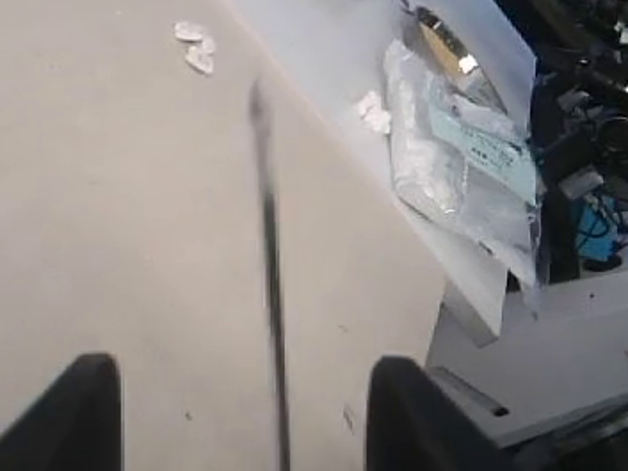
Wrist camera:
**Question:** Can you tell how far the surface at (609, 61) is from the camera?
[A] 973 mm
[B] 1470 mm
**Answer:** [B] 1470 mm

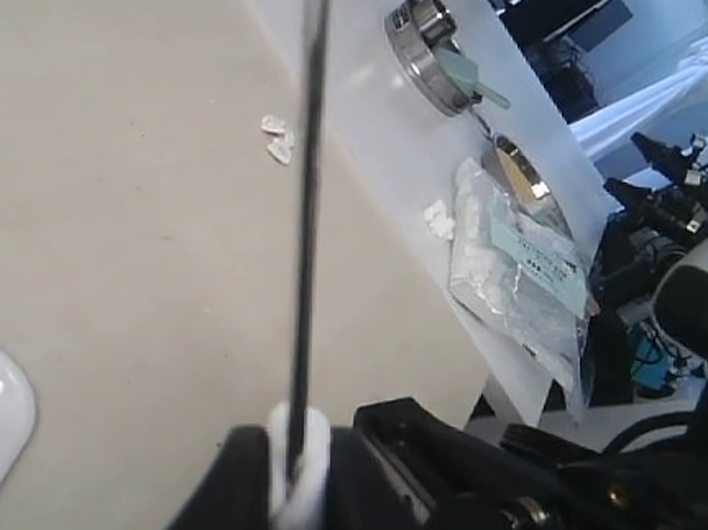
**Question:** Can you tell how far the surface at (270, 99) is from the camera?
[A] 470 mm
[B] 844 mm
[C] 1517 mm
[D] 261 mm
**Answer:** [B] 844 mm

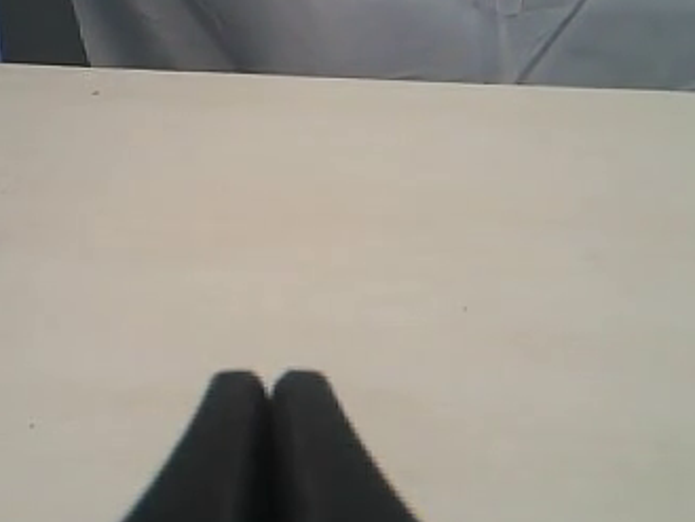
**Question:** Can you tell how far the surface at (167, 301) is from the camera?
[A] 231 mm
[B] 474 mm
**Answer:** [B] 474 mm

